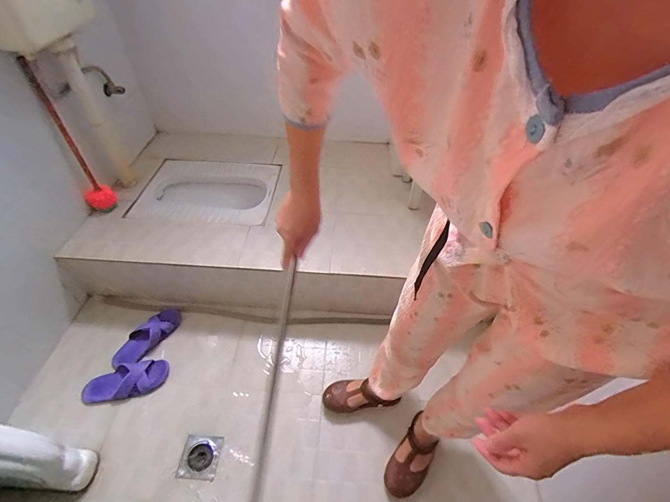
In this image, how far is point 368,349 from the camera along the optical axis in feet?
3.829

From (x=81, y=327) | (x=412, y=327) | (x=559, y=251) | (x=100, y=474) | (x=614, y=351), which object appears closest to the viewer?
(x=559, y=251)

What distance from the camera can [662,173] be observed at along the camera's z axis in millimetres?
138

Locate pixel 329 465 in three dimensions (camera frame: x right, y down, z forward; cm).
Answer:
(-1.6, 59.4, 94.5)

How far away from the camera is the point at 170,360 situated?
3.754 feet

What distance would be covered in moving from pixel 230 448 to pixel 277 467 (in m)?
0.153

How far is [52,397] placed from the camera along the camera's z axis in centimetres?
104.7

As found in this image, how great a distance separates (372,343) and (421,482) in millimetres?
411

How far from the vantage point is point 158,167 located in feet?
4.969

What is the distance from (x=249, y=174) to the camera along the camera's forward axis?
150.2 centimetres

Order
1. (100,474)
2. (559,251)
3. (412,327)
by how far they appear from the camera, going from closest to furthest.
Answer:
(559,251) → (412,327) → (100,474)

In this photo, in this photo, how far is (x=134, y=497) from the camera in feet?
2.923

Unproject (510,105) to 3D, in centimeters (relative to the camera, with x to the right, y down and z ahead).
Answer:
(8.8, -7.3, 17.1)

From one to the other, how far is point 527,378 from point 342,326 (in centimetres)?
76.2

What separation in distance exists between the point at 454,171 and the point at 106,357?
1.362m

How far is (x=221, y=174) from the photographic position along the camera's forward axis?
1.524m

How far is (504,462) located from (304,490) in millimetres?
683

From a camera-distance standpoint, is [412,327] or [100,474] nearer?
[412,327]

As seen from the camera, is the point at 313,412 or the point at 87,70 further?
the point at 87,70

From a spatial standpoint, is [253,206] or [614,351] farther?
[253,206]

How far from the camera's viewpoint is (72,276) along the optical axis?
3.915 ft

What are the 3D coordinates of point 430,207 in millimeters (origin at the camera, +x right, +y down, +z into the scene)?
(350, -159, 1257)

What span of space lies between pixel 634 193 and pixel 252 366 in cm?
116.1
